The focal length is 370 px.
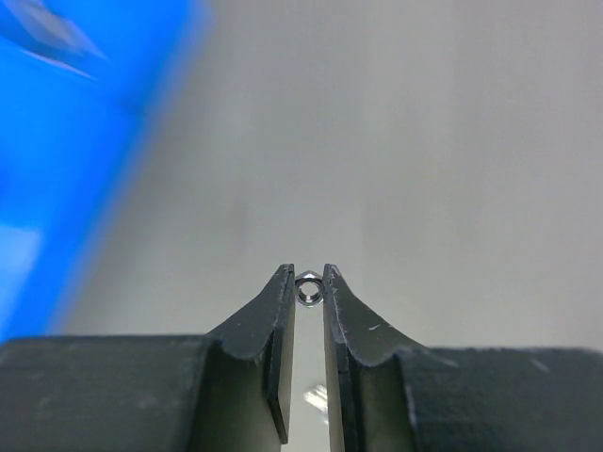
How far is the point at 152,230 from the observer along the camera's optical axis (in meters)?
0.250

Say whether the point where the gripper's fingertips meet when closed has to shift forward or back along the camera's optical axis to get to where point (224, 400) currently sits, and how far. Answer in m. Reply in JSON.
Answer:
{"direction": "back", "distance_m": 0.104}

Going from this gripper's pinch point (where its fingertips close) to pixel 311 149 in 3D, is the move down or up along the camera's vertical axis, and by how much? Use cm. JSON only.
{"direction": "up", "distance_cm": 7.3}

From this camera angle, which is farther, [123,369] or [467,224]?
[467,224]

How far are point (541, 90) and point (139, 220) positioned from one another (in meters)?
0.304

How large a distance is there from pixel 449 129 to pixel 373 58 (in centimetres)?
7.4

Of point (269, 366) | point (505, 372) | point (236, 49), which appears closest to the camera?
point (505, 372)

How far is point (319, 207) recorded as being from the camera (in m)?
0.259

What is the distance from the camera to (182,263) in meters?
0.253

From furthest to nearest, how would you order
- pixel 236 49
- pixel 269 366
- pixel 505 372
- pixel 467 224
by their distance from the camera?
pixel 467 224
pixel 236 49
pixel 269 366
pixel 505 372

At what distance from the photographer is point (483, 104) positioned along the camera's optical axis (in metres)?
0.266

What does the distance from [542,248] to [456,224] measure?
0.071m

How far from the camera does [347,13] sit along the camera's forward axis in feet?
0.832

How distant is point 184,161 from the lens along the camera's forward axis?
9.80 inches

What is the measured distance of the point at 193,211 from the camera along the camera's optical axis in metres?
0.251

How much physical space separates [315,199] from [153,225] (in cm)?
11.2

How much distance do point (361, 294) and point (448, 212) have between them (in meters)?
0.088

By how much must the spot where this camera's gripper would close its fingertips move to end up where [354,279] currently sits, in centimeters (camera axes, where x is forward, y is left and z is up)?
(11.5, -3.4, -1.9)

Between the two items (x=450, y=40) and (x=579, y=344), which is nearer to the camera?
(x=450, y=40)

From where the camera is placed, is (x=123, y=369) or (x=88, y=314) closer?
(x=123, y=369)

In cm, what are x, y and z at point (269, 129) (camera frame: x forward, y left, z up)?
(25.3, 2.5, 6.7)

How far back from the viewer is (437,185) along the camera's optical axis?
26.6cm

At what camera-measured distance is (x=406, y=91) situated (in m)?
0.260

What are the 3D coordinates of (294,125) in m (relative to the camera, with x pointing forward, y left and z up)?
(0.254, 0.008, 0.070)

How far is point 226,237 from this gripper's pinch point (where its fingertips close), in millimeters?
120

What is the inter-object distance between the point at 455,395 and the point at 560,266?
12.14 inches

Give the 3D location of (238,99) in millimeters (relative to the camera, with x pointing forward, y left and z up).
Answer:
(250, 46, 87)
